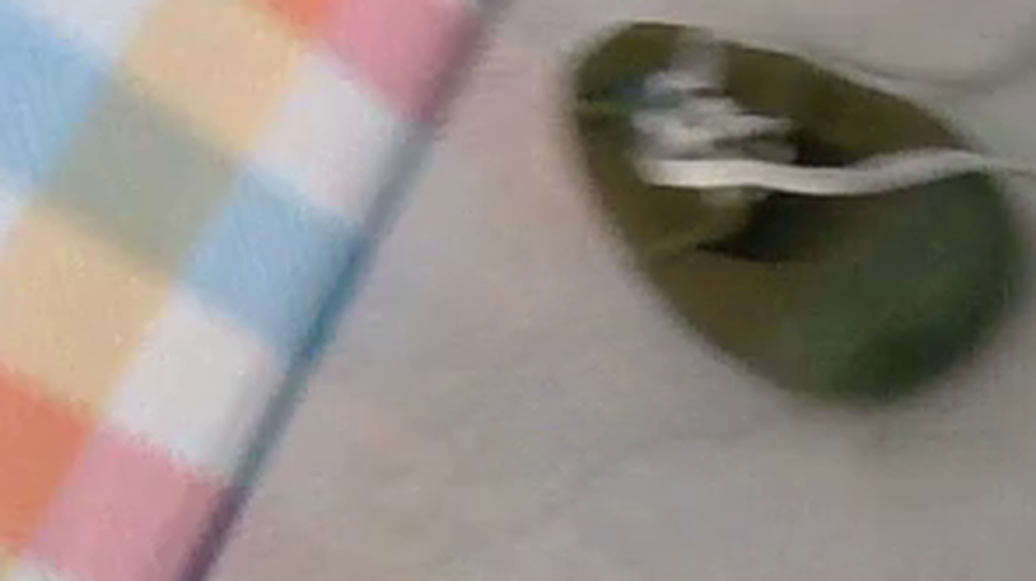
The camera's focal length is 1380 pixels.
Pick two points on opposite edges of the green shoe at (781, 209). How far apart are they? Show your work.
True span: about 10.0 cm
Opposite edges: (724, 353), (835, 77)
Span in the image = sqrt((835 - 724)^2 + (353 - 77)^2) = 297 px
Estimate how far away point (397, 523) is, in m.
0.615
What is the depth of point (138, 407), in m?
0.776
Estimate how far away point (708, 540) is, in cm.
45.4
